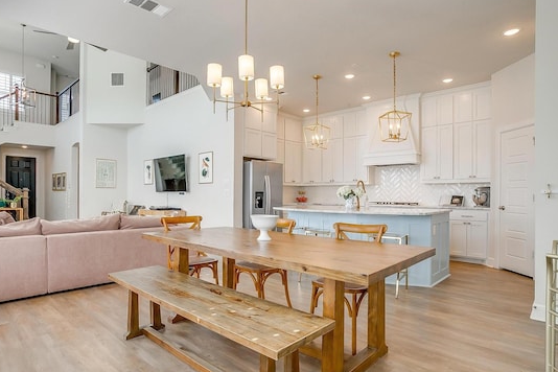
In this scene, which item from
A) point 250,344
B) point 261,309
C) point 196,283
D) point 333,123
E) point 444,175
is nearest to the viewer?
point 250,344

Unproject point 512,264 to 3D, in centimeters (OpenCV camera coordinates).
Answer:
(341, 116, 485)

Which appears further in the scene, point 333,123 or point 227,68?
point 333,123

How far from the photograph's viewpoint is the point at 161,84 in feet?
26.8

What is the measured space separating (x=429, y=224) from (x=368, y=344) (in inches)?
89.5

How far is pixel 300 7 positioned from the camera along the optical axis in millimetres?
3332

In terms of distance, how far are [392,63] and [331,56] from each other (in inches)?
36.0

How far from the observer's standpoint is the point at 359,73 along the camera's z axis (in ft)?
16.8

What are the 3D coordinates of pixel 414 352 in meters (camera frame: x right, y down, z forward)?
(0.96, 1.18, 2.31)

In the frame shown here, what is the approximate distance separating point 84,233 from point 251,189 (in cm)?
296

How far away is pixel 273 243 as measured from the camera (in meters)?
2.34

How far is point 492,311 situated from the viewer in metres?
3.17

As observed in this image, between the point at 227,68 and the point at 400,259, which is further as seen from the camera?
the point at 227,68

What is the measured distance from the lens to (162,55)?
4497 millimetres

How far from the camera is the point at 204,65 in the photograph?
16.0 feet

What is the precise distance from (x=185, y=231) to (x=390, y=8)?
118 inches

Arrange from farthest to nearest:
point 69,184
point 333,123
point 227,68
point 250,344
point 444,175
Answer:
point 69,184
point 333,123
point 444,175
point 227,68
point 250,344

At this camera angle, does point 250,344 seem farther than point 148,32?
No

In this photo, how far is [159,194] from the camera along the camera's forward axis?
314 inches

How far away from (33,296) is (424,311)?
4.04m

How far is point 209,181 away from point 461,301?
15.3ft

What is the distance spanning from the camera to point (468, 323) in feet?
9.42

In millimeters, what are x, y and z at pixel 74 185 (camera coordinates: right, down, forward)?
(-5956, -11, 9288)
